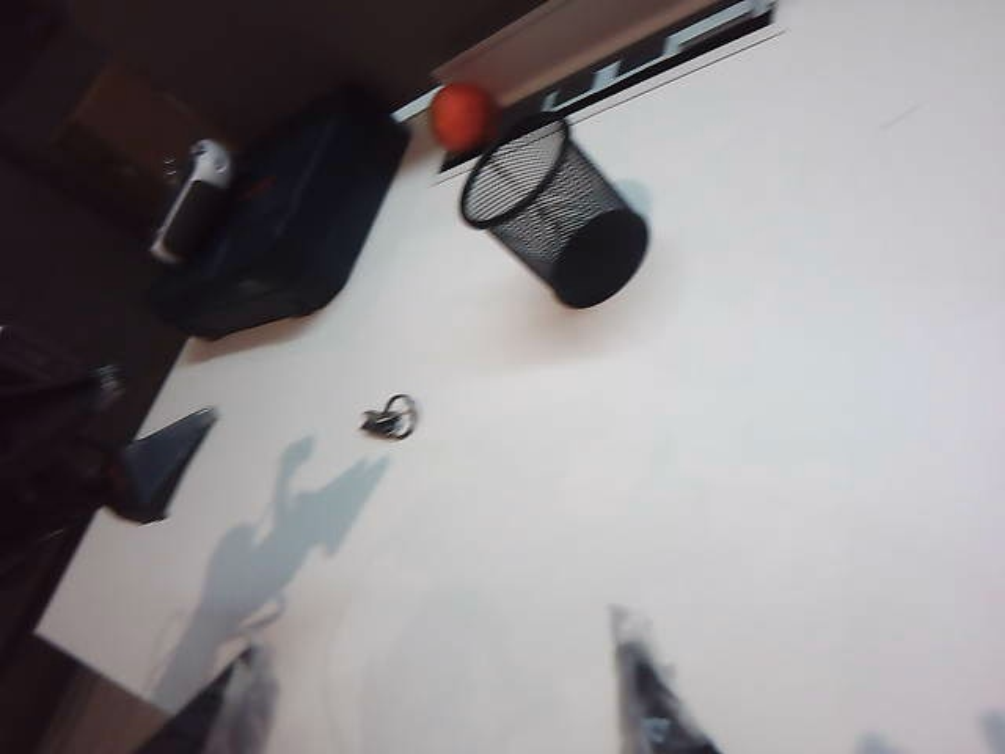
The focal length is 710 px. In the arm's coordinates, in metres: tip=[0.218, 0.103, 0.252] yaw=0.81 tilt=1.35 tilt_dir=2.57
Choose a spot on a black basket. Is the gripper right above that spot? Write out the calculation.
Black basket: pixel (536, 192)
Going straight down, the gripper lands: below the picture
Error right in the picture ≈ -0.078 m
Error up in the picture ≈ 0.324 m
Picture right, in the arm's axes = (cos(yaw), sin(yaw)) = (cos(0.81), sin(0.81)) = (0.689, 0.724)
Picture up, in the arm's axes = (-sin(yaw), cos(yaw)) = (-0.724, 0.689)
Move = error right · picture right + error up · picture up = -0.078 · (0.689, 0.724) + 0.324 · (-0.724, 0.689) = (-0.288, 0.167) m
Goal = tip + move = (0.218, 0.103) + (-0.288, 0.167) = (-0.070, 0.270) m
Length of the move = √((-0.288)² + 0.167²) = 0.333 m
Lined up (within 0.02 m)? 0.333 ≥ 0.02, so no
